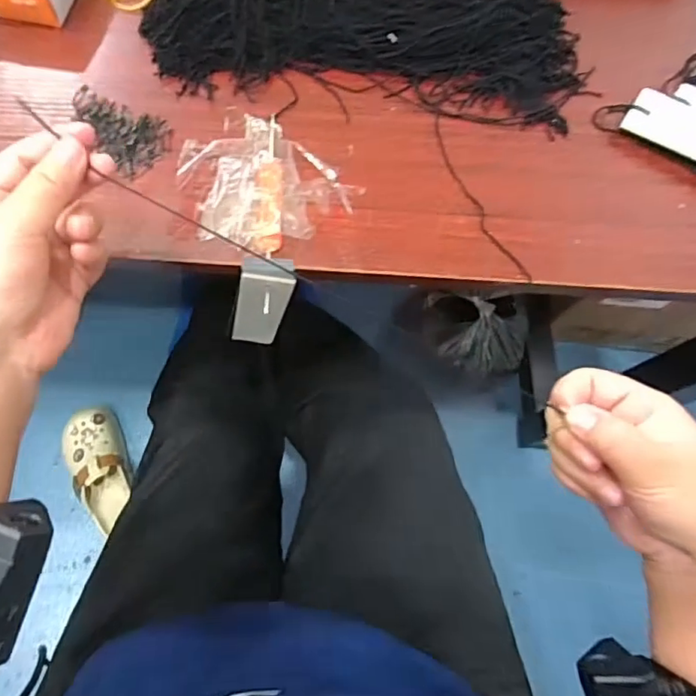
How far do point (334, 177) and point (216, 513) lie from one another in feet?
1.09

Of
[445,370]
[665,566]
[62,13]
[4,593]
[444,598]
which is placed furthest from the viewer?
[445,370]

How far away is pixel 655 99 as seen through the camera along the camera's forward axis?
0.39 m

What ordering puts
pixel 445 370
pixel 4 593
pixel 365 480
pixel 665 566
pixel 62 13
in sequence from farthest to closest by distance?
pixel 445 370
pixel 365 480
pixel 62 13
pixel 665 566
pixel 4 593

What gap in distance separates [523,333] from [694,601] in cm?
76.1

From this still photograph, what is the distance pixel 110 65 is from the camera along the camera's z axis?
0.37 meters

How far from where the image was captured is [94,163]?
0.788ft

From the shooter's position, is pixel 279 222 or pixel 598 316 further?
pixel 598 316

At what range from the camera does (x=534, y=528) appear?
1.01 metres

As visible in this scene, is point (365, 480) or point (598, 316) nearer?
point (365, 480)

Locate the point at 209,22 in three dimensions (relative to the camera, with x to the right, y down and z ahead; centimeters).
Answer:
(-10.0, -23.2, 36.4)

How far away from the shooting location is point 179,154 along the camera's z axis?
1.146ft

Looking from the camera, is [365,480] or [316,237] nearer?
[316,237]

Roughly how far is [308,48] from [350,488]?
361 mm

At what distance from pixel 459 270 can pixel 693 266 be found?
156 mm

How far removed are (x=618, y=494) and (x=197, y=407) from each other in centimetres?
40.4

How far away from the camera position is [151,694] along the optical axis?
345mm

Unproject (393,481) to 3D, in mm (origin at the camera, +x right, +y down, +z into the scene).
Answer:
(37, 119, 495)

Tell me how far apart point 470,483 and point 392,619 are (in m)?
0.66

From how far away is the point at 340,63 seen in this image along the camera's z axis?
383 mm

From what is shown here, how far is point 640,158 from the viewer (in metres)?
0.39

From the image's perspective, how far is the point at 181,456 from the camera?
53.0cm

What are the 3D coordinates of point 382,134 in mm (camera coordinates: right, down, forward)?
(22, -148, 370)
